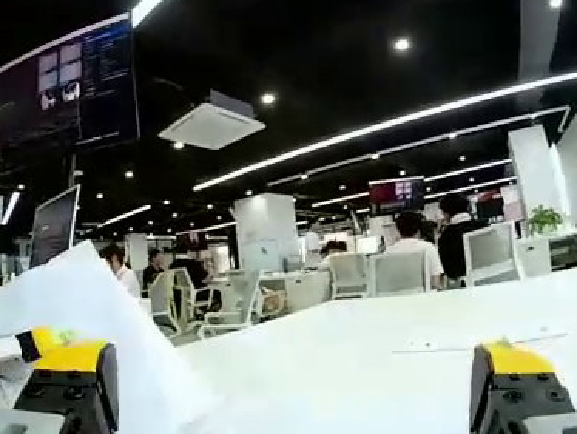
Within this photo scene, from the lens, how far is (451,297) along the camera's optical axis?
0.844 metres

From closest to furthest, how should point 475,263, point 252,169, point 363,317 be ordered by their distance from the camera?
point 363,317
point 475,263
point 252,169

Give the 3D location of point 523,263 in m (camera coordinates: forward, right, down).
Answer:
(2.374, 2.129, 0.446)

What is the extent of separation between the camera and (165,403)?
272 millimetres

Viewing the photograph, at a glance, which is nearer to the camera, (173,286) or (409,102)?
(173,286)

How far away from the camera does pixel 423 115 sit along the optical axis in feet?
12.476

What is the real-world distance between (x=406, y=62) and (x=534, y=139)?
3296mm

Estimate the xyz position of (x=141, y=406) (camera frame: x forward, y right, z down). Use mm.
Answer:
(255, -144, 187)

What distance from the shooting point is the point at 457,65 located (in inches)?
121.38

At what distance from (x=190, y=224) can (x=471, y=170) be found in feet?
17.983

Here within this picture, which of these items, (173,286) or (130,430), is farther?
(173,286)

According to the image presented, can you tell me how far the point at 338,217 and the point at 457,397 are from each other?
16.690 feet

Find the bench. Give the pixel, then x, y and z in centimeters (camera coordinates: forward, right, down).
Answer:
(417, 385), at (33.3, 15.3, 20.4)

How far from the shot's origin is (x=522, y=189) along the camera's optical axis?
4457 mm

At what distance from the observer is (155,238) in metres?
5.727

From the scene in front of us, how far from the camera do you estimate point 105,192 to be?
551.4 cm

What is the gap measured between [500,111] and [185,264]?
5420 millimetres

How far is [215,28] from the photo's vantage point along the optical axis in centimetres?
240.9
